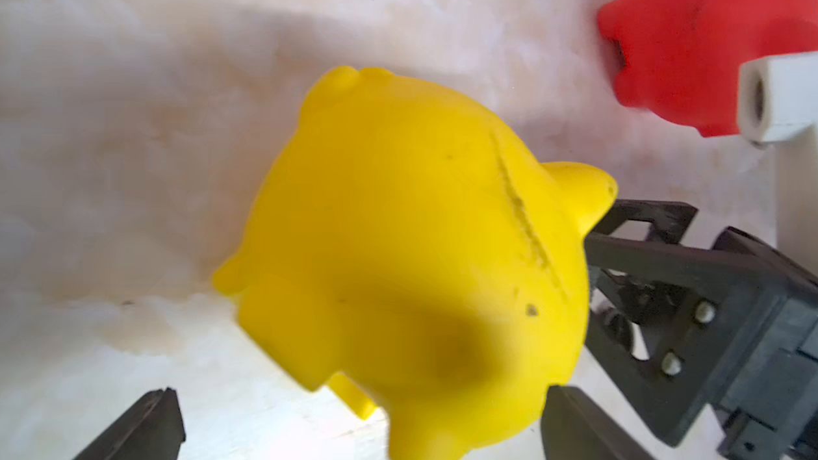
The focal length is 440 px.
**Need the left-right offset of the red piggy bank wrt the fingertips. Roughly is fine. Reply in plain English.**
Just about 21 cm right.

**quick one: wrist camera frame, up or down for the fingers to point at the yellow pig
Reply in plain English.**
Looks like up.

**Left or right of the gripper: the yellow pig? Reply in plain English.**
Hmm, right.

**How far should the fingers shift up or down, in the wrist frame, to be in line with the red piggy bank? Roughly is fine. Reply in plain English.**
5 cm up.

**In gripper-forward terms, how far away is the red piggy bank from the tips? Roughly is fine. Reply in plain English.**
Something like 20 cm.

